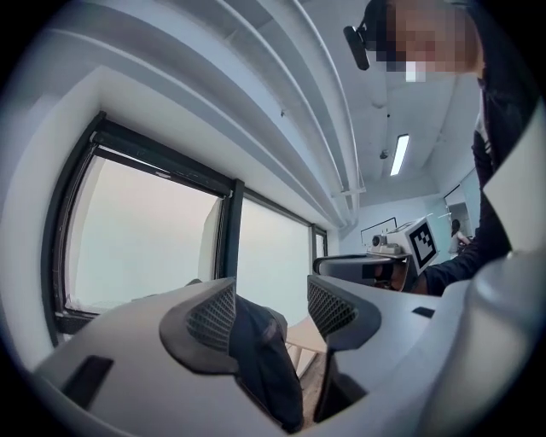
whats closer to the camera the surface at <292, 235> or the surface at <322, 293> -> Closer: the surface at <322, 293>
Depth to the surface at <260, 104>, please. -> Looks like 561 mm.
Let me know whether the surface at <270, 267> is farther from the camera than 800 mm. -> Yep.
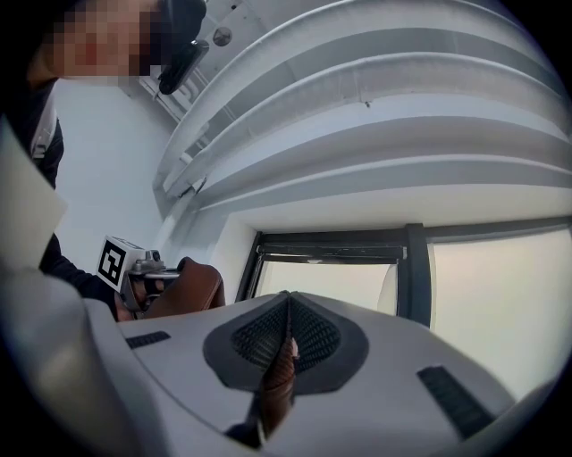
whats closer to the camera the surface at <173, 231> or the surface at <401, 191> -> Closer: the surface at <401, 191>
Depth to the surface at <240, 186>, please. -> Looks like 896 mm.
Let me know whether the surface at <302, 130> is farther from the camera than 390 mm. -> Yep.
